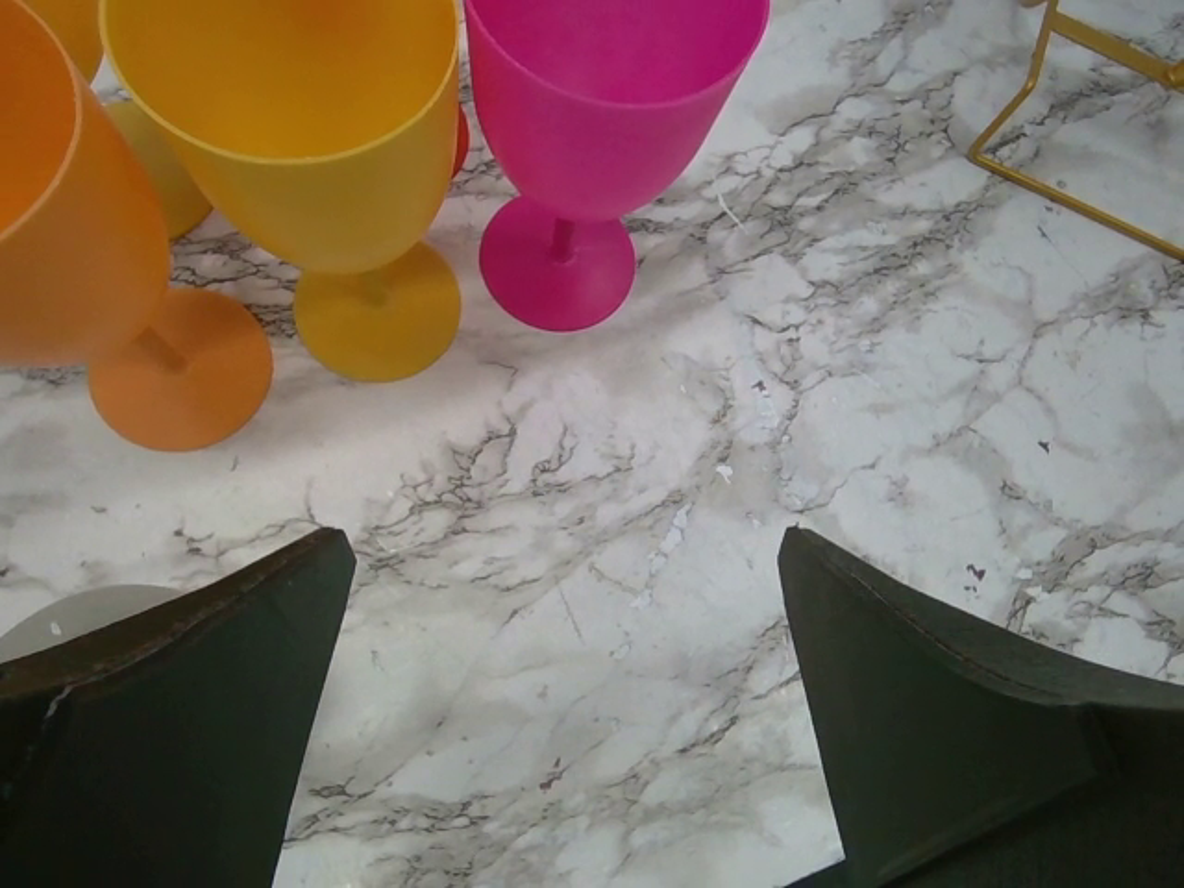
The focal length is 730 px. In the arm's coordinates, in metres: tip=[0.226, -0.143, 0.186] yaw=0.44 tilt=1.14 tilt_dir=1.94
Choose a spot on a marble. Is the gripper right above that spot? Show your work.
Marble: at (559, 541)
Where the gripper would land: (522, 598)
Gap right in the image ≈ 0.015 m
Gap up in the image ≈ 0.026 m
Image right, in the arm's axes = (cos(yaw), sin(yaw)) = (cos(0.44), sin(0.44)) = (0.905, 0.426)
Image up, in the arm's axes = (-sin(yaw), cos(yaw)) = (-0.426, 0.905)
Move = gap right · image right + gap up · image up = 0.015 · (0.905, 0.426) + 0.026 · (-0.426, 0.905) = (0.002, 0.030) m
Target = tip + move = (0.226, -0.143) + (0.002, 0.030) = (0.228, -0.113) m
Distance to move = √(0.002² + 0.030²) = 0.030 m
Lined up (within 0.02 m)? 0.030 ≥ 0.02, so no
